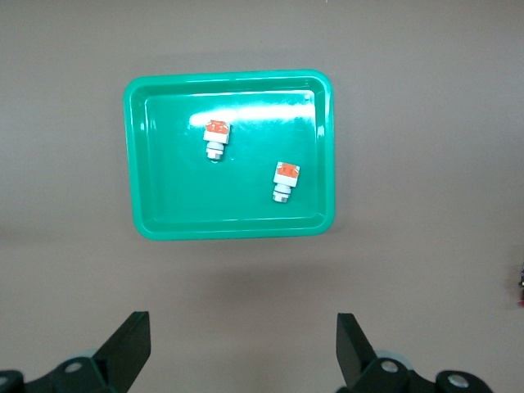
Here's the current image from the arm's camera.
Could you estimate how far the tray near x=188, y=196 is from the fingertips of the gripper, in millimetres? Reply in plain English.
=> I estimate 405 millimeters.
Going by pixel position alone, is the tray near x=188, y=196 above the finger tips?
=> Yes.
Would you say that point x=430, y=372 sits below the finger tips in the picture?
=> Yes.
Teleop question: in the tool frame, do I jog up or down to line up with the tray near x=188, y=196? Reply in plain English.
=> Go up.
